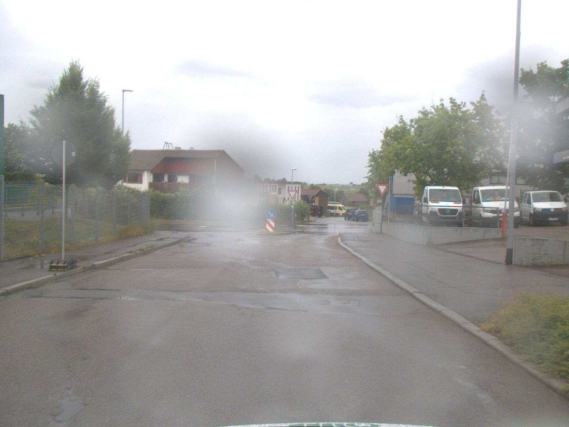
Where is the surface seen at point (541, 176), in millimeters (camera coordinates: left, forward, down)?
(-19124, 42111, -2639)

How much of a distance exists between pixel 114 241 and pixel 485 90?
1052 inches

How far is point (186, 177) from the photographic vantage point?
251 ft

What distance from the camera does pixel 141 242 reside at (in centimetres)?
2497

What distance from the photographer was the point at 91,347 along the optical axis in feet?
21.4

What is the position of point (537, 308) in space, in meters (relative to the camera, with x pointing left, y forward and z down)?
(-3.10, 6.94, 1.11)

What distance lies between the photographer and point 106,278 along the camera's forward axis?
13273mm

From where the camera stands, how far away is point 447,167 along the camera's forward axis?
3697cm

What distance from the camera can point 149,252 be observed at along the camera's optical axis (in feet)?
69.2

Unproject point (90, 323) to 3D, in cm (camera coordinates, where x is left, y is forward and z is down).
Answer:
(262, 788, 142)

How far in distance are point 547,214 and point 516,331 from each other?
88.6ft

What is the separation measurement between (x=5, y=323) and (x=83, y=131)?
20690mm

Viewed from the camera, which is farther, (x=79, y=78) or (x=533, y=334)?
(x=79, y=78)

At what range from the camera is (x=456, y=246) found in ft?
76.7

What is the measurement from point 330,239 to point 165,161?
5055cm

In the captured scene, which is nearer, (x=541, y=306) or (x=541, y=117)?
(x=541, y=306)

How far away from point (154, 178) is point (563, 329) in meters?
72.6

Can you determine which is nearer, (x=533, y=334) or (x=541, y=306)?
(x=533, y=334)

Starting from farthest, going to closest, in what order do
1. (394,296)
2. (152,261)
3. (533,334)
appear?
(152,261) → (394,296) → (533,334)

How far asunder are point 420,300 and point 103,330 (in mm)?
5432

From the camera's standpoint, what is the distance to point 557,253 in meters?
14.7

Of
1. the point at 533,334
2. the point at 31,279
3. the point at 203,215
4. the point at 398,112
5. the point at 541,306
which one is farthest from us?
the point at 203,215

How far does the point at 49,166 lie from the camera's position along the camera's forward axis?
27.7 meters
